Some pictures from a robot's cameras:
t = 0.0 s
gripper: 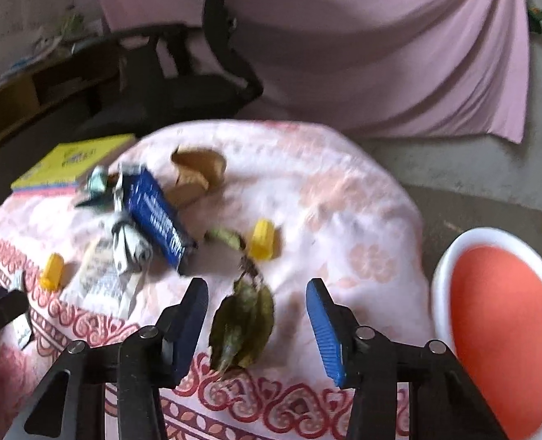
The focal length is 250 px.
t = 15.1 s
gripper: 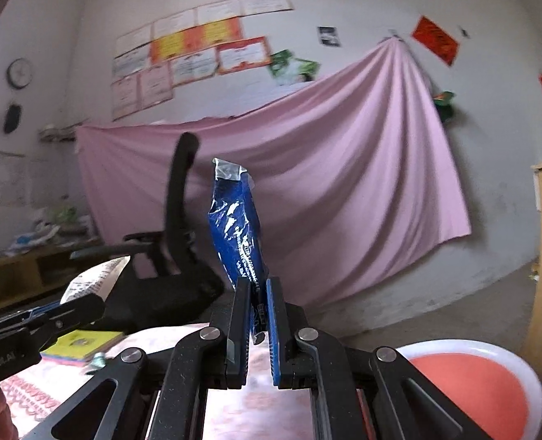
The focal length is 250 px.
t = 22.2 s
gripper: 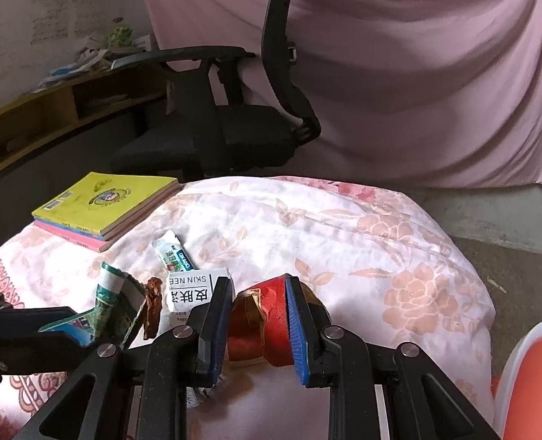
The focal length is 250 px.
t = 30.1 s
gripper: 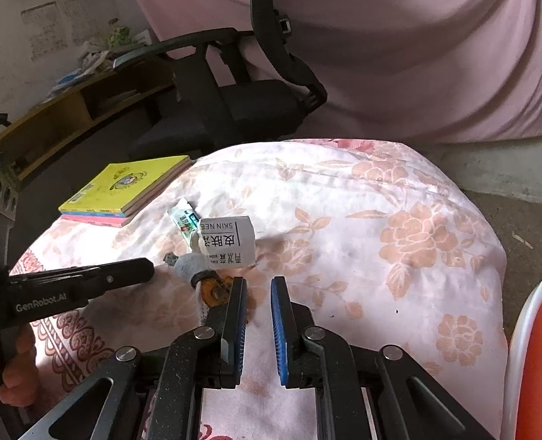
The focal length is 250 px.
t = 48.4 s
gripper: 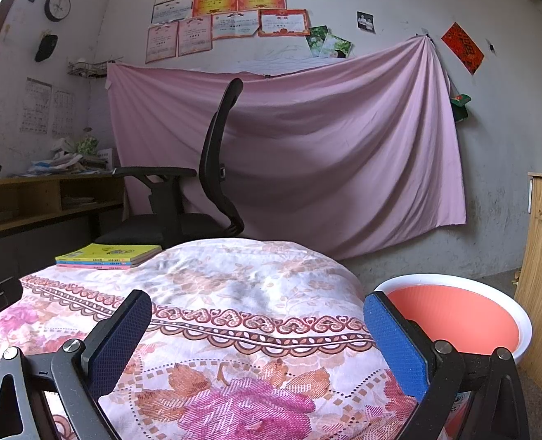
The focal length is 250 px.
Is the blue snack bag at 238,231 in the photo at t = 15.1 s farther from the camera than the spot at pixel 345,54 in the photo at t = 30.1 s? no
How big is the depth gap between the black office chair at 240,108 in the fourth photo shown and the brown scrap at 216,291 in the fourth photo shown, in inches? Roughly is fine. approx. 16 inches
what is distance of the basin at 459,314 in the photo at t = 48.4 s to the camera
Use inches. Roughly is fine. approx. 14 inches
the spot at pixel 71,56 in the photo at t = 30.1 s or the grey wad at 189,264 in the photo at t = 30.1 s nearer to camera the grey wad at 189,264 in the photo at t = 30.1 s
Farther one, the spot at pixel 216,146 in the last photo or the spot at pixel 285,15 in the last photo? the spot at pixel 285,15 in the last photo
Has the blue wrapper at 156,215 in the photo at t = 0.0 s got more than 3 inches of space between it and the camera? yes
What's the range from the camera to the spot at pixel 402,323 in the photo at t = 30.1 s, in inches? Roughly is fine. approx. 5 inches
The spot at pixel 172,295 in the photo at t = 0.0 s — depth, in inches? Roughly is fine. approx. 5 inches
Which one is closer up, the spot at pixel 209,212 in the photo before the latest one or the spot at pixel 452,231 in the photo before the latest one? the spot at pixel 452,231 in the photo before the latest one
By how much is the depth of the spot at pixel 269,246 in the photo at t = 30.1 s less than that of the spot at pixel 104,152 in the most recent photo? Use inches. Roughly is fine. 36 inches
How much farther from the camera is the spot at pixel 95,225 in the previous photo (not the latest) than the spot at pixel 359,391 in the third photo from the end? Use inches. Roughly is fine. 8 inches
